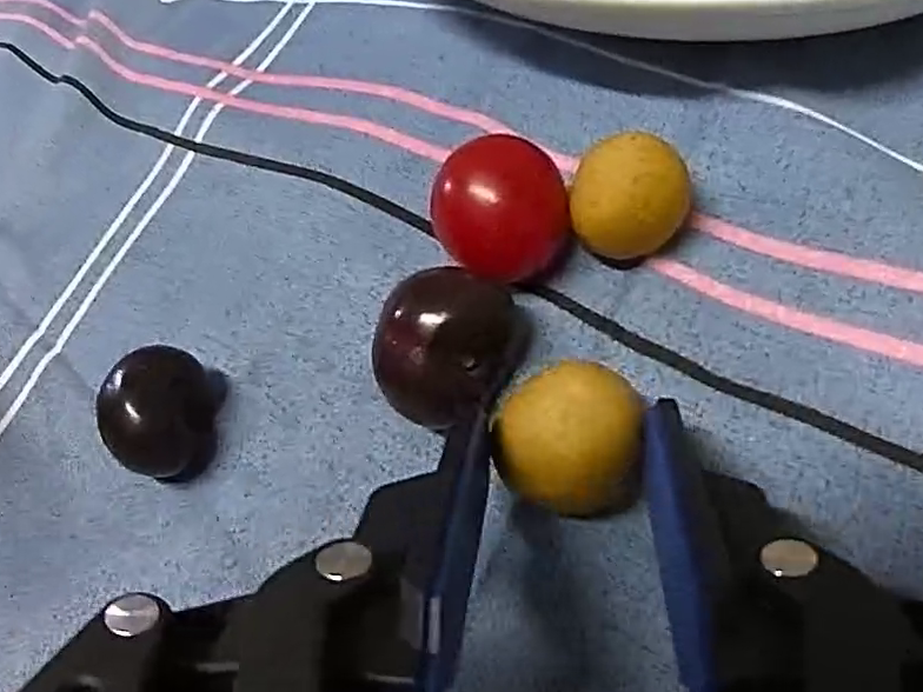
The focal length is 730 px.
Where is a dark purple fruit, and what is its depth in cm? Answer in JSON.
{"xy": [446, 346], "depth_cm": 13.3}
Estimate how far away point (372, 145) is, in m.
0.195
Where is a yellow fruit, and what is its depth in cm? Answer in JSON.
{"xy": [570, 438], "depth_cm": 11.6}
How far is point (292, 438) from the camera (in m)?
0.148
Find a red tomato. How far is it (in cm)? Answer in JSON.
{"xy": [499, 205], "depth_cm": 14.7}
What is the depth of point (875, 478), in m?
0.118
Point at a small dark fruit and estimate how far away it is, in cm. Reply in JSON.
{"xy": [158, 411], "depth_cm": 13.8}
